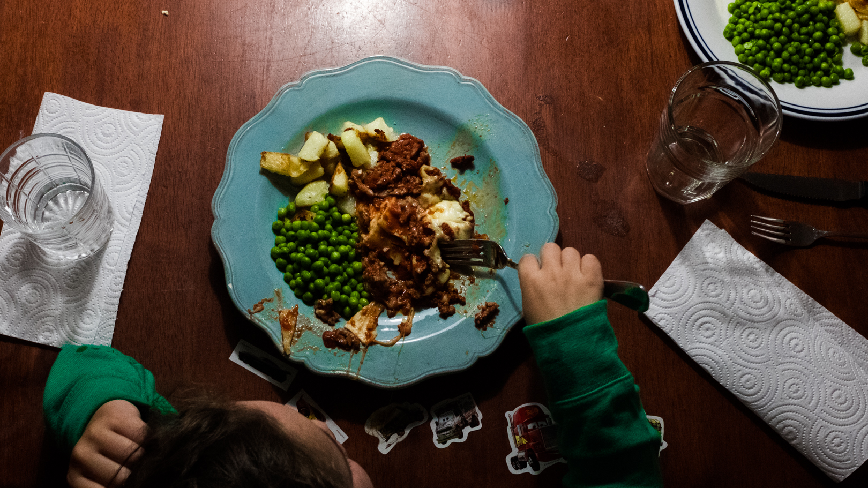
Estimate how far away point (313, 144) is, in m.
0.702
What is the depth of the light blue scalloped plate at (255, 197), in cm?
70.6
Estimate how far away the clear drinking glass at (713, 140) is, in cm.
71.8
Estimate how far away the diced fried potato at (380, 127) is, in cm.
71.8
